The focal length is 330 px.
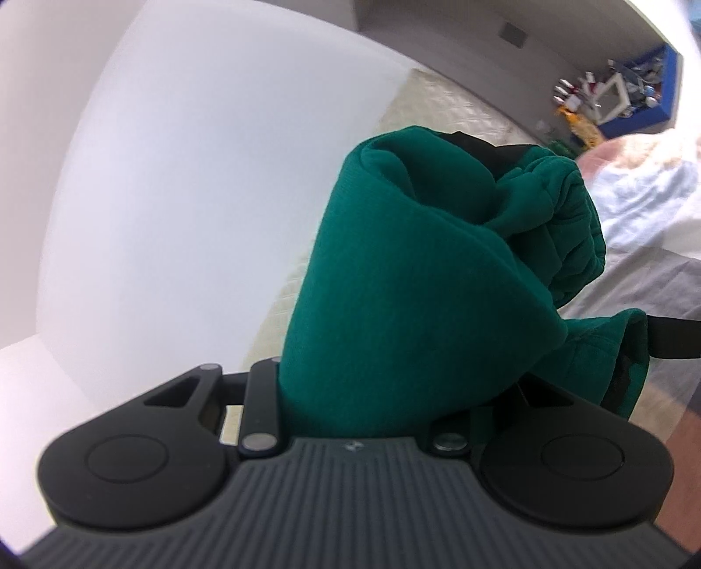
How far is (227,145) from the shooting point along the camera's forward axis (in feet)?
3.550

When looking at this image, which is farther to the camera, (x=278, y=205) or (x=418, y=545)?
(x=278, y=205)

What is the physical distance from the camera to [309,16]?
0.934 m

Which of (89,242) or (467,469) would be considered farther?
(89,242)

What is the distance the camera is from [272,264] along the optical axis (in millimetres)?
1130

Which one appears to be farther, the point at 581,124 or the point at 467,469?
the point at 581,124

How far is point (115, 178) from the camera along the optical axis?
45.48 inches

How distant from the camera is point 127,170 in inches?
44.96

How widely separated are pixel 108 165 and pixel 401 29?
1391mm

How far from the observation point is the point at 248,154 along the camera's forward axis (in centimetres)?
107.5

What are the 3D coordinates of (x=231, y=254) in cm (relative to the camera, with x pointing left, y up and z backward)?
(46.4, 6.2, -114.7)

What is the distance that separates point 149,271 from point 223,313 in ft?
1.376

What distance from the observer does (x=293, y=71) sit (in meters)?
0.997

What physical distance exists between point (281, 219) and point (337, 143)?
322 millimetres

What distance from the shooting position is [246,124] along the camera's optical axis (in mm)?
1057

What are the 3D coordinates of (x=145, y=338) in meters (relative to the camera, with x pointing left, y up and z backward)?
(0.997, -0.321, -1.286)

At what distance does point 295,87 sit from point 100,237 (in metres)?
1.146
